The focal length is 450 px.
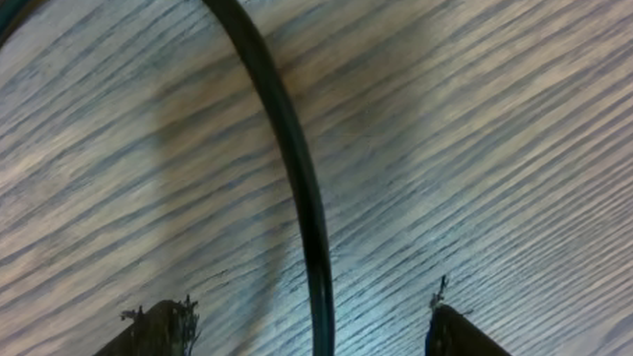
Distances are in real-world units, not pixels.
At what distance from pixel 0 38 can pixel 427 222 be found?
0.134 meters

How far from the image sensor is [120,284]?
144mm

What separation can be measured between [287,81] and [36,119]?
0.071 meters

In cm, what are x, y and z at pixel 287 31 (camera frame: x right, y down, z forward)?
(-0.8, -4.1, 12.5)

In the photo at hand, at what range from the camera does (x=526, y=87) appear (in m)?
0.137

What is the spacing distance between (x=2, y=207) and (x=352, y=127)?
0.348ft

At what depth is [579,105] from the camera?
140 mm

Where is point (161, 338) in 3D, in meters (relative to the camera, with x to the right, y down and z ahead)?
(-0.026, 0.027, 0.076)

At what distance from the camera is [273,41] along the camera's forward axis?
0.125m

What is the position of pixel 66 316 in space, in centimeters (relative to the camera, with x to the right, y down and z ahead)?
(-8.0, 4.4, 14.5)

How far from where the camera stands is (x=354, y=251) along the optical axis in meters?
0.148

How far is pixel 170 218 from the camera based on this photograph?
0.454 ft

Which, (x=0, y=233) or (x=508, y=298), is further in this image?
(x=508, y=298)

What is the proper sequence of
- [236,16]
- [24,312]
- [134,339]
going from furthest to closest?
1. [24,312]
2. [236,16]
3. [134,339]

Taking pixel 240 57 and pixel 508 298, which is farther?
pixel 508 298

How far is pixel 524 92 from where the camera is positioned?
137 millimetres

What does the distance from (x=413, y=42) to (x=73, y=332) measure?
0.141 meters

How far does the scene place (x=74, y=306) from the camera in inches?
5.70

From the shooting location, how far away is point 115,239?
0.139 metres

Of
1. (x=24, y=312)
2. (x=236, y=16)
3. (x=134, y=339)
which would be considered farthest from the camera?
(x=24, y=312)

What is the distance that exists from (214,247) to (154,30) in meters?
0.067

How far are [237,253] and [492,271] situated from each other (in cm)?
8.6
